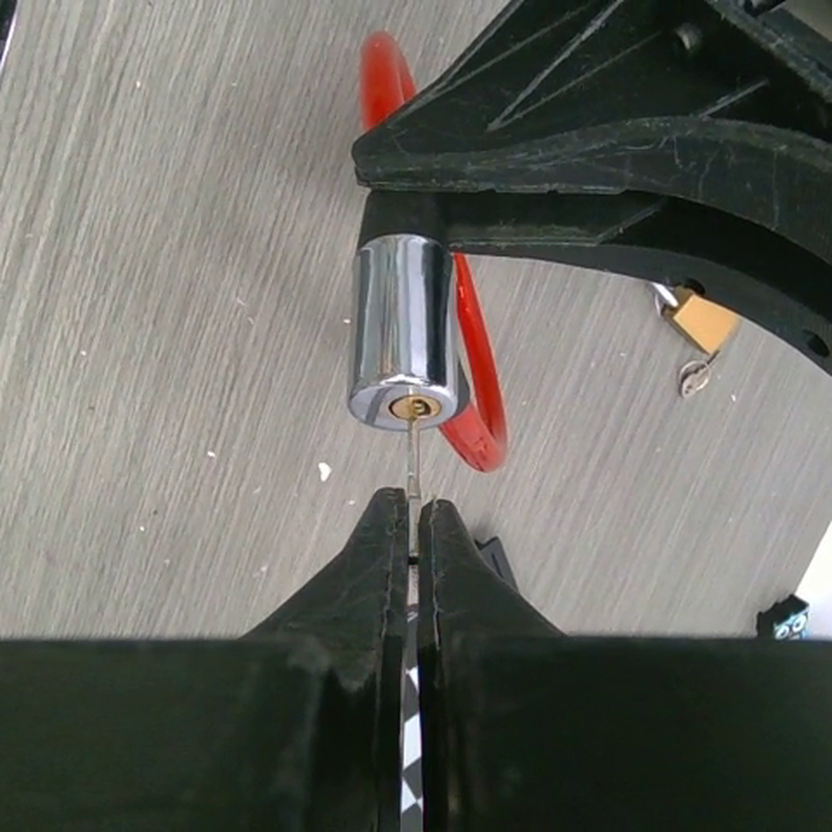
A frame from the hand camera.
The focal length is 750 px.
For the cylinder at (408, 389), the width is two centimetres.
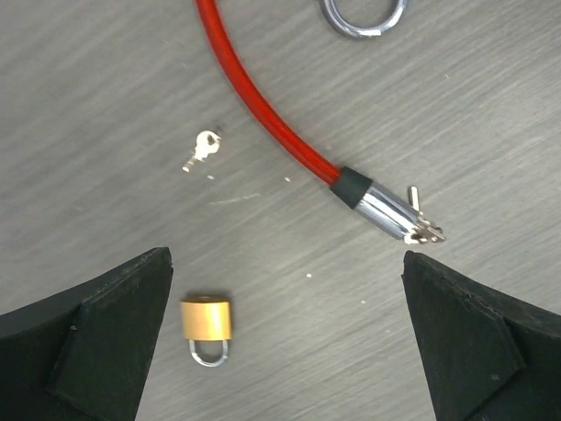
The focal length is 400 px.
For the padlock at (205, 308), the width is four centimetres.
